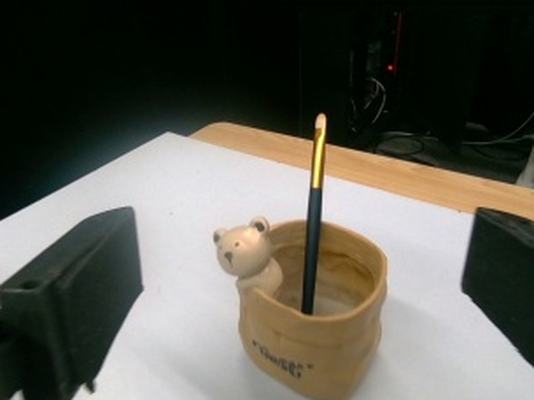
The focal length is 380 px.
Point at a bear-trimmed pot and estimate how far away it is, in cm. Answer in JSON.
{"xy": [312, 350], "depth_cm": 18.2}
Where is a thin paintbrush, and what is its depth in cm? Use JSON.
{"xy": [321, 125], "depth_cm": 21.9}
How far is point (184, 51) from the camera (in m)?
1.32
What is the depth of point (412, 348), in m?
0.24
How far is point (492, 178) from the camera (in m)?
1.61
